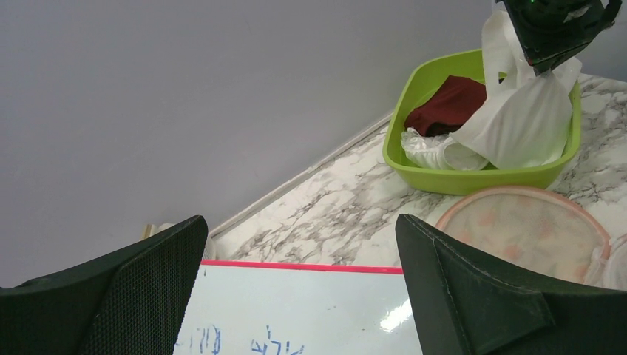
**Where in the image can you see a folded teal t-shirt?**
no folded teal t-shirt in this image

